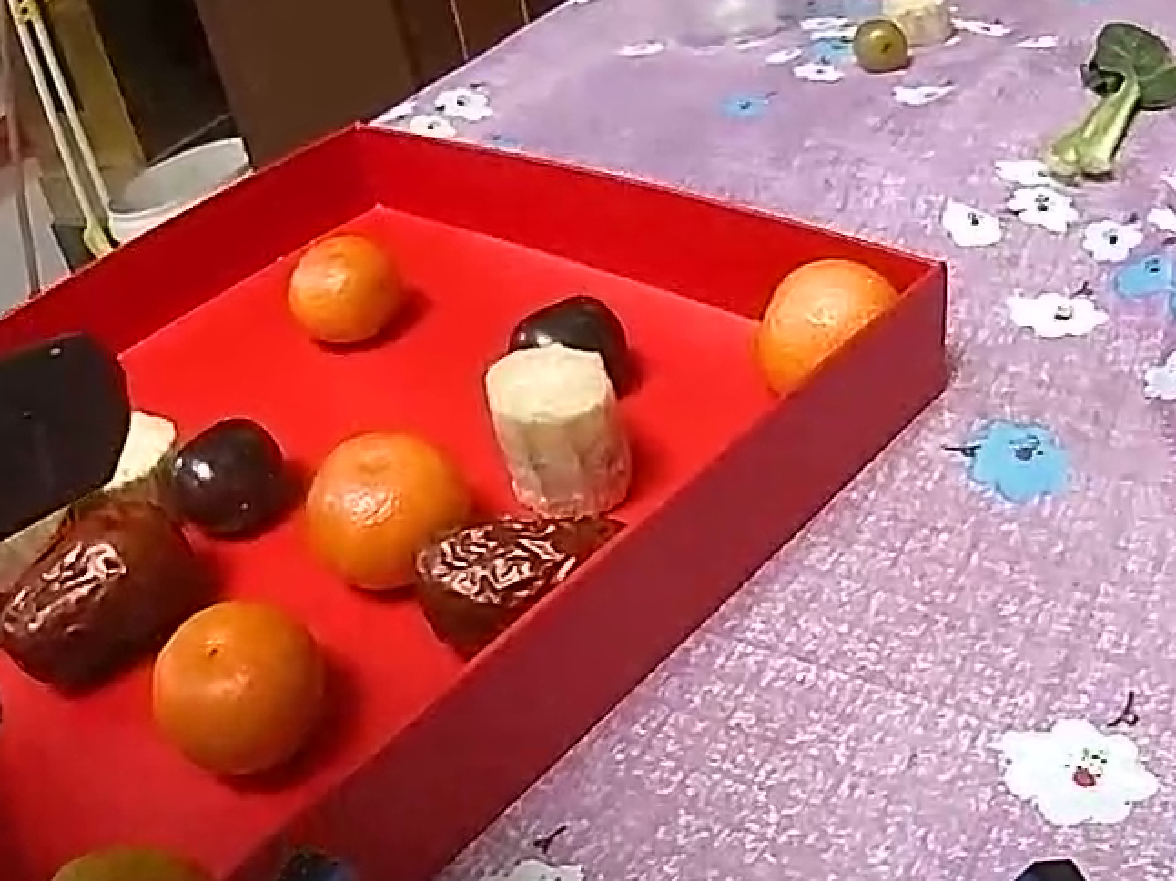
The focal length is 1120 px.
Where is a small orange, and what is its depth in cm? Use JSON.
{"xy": [385, 492], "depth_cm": 22.0}
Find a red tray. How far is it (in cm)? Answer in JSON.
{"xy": [435, 738], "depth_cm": 17.1}
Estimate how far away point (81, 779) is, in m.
0.206
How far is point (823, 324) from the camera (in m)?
0.238
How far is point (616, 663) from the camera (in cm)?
20.3
